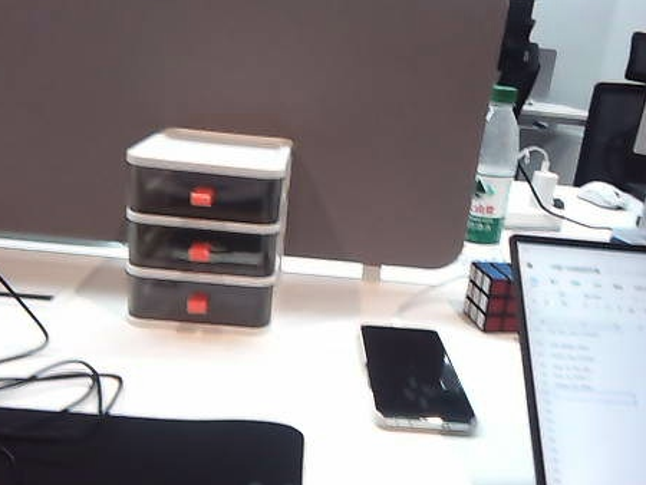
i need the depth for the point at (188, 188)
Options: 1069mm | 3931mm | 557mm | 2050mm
557mm
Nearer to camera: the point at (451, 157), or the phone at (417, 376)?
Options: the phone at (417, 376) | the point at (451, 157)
the phone at (417, 376)
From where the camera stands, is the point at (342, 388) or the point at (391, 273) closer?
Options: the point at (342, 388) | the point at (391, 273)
the point at (342, 388)
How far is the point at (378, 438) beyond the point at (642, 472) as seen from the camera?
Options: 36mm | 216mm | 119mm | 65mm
119mm
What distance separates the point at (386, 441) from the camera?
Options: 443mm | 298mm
443mm
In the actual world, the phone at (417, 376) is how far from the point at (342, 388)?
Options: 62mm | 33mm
62mm
